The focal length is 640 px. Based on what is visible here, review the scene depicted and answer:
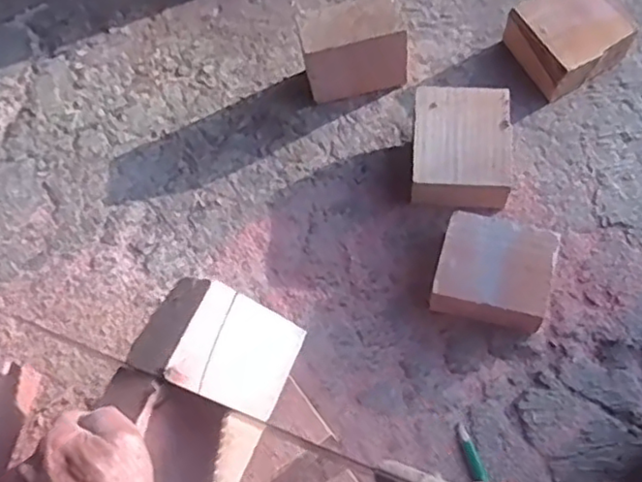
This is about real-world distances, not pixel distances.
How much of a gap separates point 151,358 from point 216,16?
52.6cm

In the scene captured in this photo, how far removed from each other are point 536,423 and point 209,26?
63.7cm

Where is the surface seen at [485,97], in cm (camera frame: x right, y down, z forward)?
(18.5, -16.0, 71.0)

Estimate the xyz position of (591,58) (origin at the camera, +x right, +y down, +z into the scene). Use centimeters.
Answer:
(31.3, -21.1, 72.1)

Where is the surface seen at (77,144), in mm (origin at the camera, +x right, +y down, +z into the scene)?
(-289, -114, 826)

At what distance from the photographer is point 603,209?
713mm

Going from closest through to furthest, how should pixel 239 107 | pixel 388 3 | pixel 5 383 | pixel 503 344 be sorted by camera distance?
pixel 5 383 < pixel 503 344 < pixel 388 3 < pixel 239 107

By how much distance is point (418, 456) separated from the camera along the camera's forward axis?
24.93 inches

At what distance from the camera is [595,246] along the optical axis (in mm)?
696

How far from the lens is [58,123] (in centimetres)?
84.1

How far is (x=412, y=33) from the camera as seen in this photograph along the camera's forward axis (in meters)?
0.838

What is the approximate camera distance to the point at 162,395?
0.502 metres

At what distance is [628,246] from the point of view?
691 mm

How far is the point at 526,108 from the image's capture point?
2.529 feet

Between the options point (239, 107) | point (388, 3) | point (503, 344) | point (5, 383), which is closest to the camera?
point (5, 383)

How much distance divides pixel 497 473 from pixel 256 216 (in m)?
0.391

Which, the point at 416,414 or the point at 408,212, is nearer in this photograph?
the point at 416,414

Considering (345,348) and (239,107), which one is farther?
(239,107)

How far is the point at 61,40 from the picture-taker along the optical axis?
890 mm

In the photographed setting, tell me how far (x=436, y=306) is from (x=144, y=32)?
526 mm

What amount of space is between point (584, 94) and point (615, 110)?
0.140 ft

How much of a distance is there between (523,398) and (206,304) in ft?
1.139

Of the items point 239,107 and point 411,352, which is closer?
point 411,352
